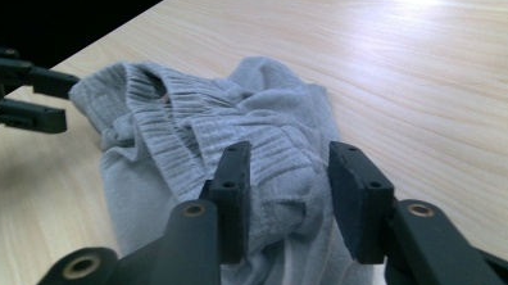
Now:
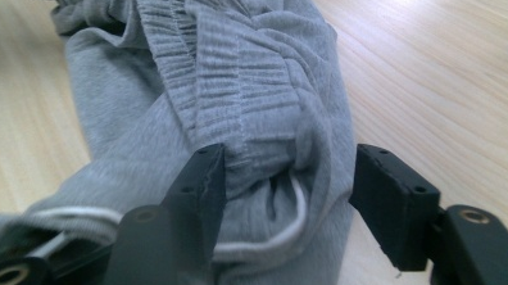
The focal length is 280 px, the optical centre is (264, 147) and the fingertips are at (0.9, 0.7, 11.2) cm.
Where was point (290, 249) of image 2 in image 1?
out of view
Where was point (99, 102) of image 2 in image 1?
[126, 211]
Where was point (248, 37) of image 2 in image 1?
[241, 123]
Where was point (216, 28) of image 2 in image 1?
[211, 128]
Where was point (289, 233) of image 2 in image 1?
out of view
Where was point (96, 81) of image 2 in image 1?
[123, 191]
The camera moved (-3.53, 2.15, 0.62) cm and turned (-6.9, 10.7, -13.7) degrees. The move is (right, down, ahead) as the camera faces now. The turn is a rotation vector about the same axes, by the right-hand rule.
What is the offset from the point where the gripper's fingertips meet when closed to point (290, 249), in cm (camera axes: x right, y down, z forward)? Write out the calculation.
Same point in image 1: out of view, so can't triangulate
Depth by eye ≈ 10.6 cm
Right of the camera = (x - centre x) × depth / focal length = (290 - 264) × 10.6 / 280 = 1.0 cm
Down from the camera = (y - centre y) × depth / focal length = (249 - 147) × 10.6 / 280 = 3.9 cm
From the fingertips = (right, down, depth) - fingertips = (1.0, 3.9, 10.6) - (0.9, 0.7, 11.2) = (0.1, 3.2, -0.6) cm
Between the fingers? no
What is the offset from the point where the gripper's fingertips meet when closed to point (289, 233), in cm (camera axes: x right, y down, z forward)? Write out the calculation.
Same point in image 1: out of view, so can't triangulate
Depth by eye ≈ 10.2 cm
Right of the camera = (x - centre x) × depth / focal length = (289 - 264) × 10.2 / 280 = 0.9 cm
Down from the camera = (y - centre y) × depth / focal length = (233 - 147) × 10.2 / 280 = 3.1 cm
From the fingertips = (right, down, depth) - fingertips = (0.9, 3.1, 10.2) - (0.9, 0.7, 11.2) = (0.0, 2.4, -1.0) cm
Between the fingers? no
